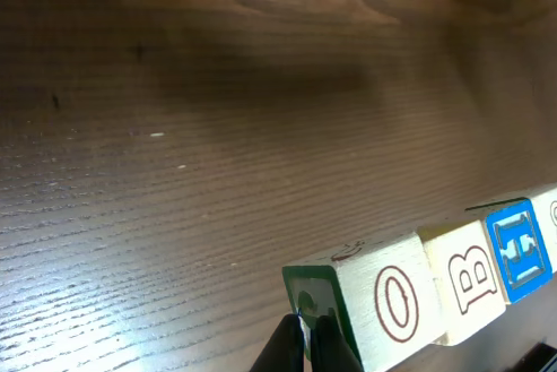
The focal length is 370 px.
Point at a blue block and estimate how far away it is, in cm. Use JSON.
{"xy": [513, 227], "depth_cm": 12.7}
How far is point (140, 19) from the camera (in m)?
0.152
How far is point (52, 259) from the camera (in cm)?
14.7
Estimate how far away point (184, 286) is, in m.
0.183
